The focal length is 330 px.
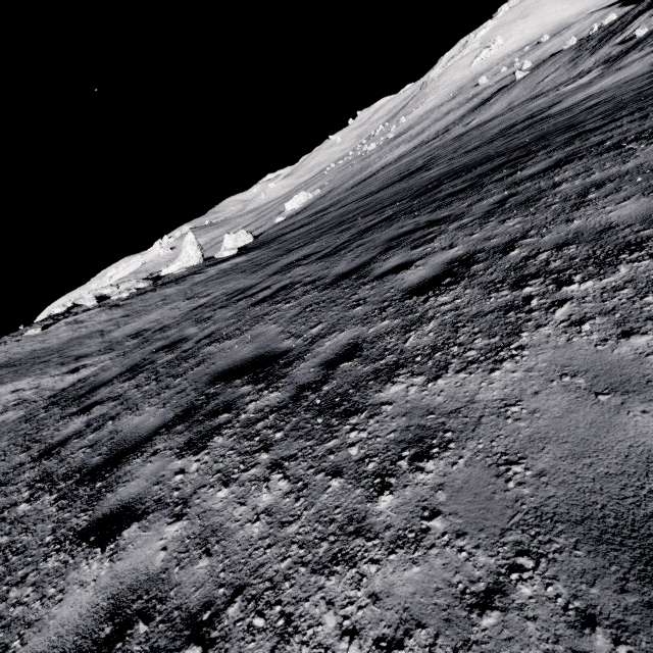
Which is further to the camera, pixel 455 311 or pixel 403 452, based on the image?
pixel 455 311

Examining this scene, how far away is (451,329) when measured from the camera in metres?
2.71

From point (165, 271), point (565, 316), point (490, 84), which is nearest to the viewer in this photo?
point (565, 316)

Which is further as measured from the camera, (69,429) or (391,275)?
(69,429)

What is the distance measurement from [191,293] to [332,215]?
1129 cm

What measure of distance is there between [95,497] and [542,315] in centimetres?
412

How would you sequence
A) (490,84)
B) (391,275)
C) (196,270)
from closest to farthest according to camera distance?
(391,275), (196,270), (490,84)

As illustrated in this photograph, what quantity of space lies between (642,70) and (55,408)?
26.7 m

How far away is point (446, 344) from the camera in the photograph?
2557 millimetres

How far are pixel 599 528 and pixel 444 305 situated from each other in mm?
2132

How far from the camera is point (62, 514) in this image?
3057 mm

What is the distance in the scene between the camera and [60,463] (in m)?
4.20

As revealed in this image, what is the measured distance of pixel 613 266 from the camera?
95.3 inches

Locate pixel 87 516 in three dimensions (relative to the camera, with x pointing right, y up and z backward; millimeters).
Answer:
(-2075, -1651, -2832)

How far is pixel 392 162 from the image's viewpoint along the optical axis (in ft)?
160

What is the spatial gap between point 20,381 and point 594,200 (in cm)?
1353

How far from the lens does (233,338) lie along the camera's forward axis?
5449 mm

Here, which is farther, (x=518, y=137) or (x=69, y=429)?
(x=518, y=137)

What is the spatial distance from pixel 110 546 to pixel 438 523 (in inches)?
92.5

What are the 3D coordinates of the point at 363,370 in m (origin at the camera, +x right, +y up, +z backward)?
(0.32, -0.38, -2.78)

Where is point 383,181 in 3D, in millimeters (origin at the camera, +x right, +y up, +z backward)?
(5116, 13137, -29500)

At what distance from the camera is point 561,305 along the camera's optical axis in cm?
232

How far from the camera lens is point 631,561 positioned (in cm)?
107
